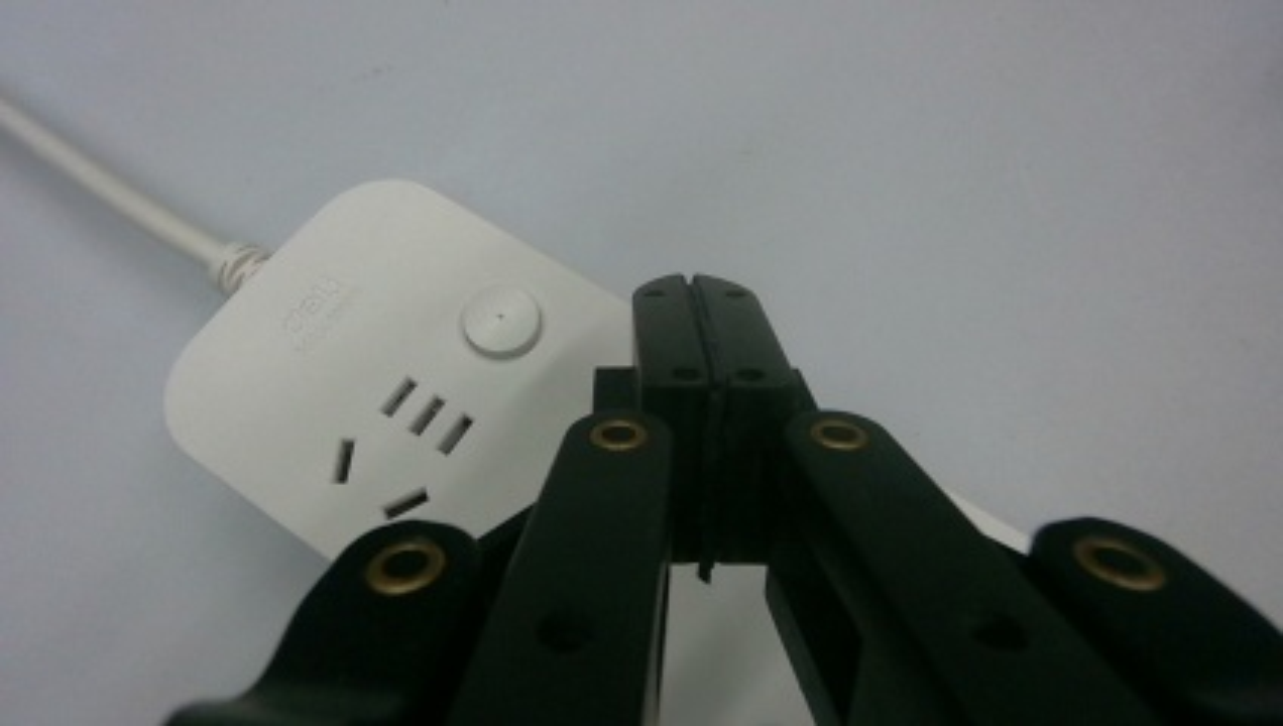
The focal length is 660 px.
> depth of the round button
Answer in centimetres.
The depth is 12.5 centimeters.
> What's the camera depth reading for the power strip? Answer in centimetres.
About 12.0 centimeters.
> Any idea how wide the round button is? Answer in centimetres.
1.5 centimeters or so.
